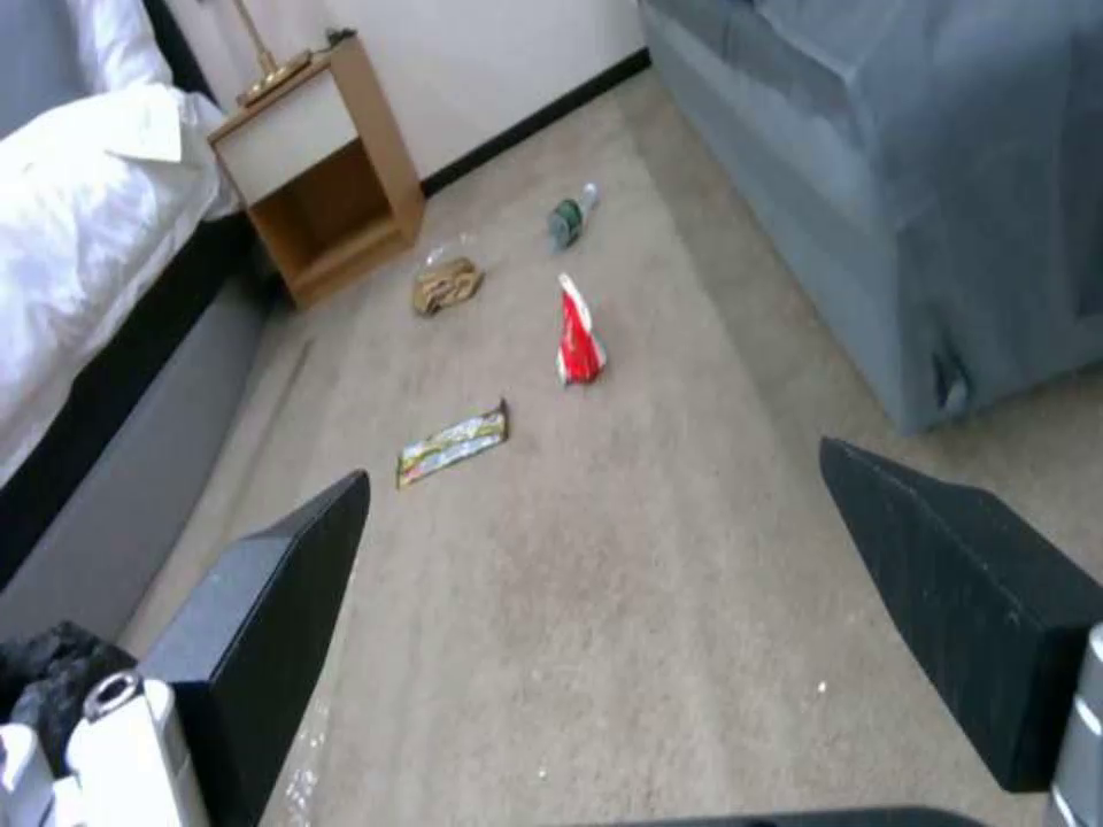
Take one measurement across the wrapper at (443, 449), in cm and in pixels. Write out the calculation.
Real size ≈ 20.2 cm
Opposite edges: (396, 473), (507, 419)
Apparent size = √((507 − 396)² + (473 − 419)²) = 123 px
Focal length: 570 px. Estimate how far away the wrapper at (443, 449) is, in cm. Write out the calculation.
Depth = focal length × real size / apparent size = 570 × 20.2 / 123 = 93.6 cm
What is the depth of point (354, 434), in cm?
111.8
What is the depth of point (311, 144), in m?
1.540
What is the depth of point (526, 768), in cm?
54.3
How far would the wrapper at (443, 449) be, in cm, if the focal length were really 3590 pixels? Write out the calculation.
Depth = focal length × real size / apparent size = 3590 × 20.2 / 123 = 589.6 cm
